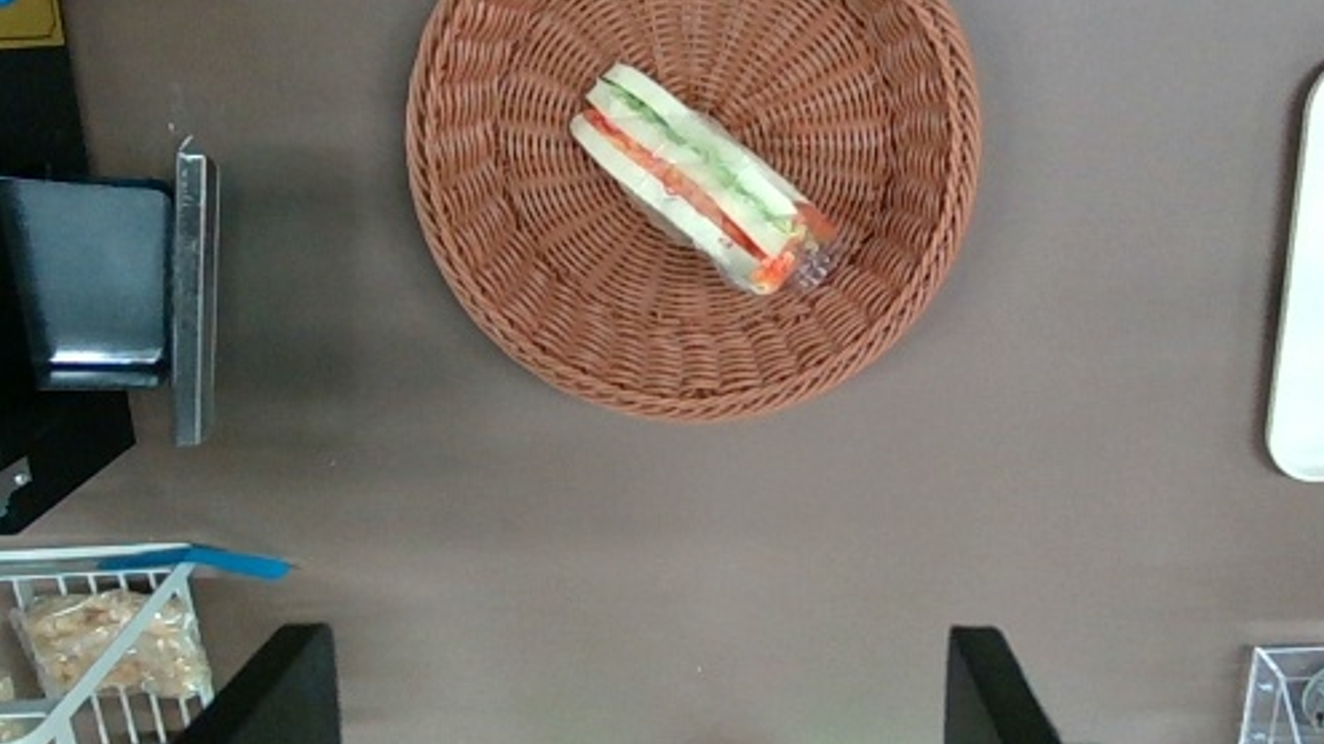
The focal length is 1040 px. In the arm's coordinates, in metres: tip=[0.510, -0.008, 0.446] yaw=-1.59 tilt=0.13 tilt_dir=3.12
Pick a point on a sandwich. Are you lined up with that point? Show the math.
Sandwich: pixel (699, 177)
Where the gripper would land: (696, 212)
Gap right in the picture ≈ 0.002 m
Gap up in the picture ≈ 0.015 m
Picture right, in the arm's axes = (cos(yaw), sin(yaw)) = (cos(-1.59), sin(-1.59)) = (-0.019, -1.000)
Picture up, in the arm's axes = (-sin(yaw), cos(yaw)) = (1.000, -0.019)
Move = gap right × picture right + gap up × picture up = 0.002 × (-0.019, -1.000) + 0.015 × (1.000, -0.019) = (0.015, -0.002) m
New position = tip + move = (0.510, -0.008) + (0.015, -0.002) = (0.525, -0.010) m
Length of the move = √(0.015² + (-0.002)²) = 0.015 m
Lined up (within 0.02 m)? 0.015 < 0.02, so yes
